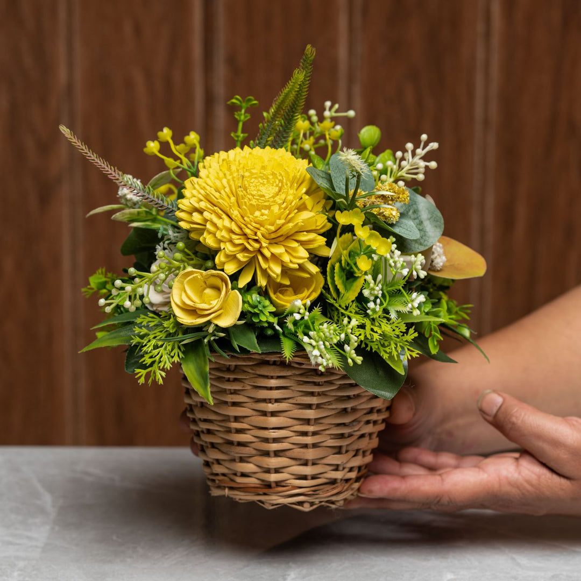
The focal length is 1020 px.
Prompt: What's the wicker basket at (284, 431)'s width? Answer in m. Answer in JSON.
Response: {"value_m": 0.123}

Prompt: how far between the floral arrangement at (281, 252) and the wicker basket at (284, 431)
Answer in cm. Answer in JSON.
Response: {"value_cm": 11.8}

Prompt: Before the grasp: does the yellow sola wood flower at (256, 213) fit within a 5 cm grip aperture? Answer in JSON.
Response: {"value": false}

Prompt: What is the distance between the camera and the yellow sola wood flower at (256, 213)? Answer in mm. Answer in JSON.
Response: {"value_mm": 632}

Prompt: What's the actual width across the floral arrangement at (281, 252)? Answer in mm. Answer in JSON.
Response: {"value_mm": 250}

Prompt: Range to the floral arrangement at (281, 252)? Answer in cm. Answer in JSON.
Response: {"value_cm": 63.0}

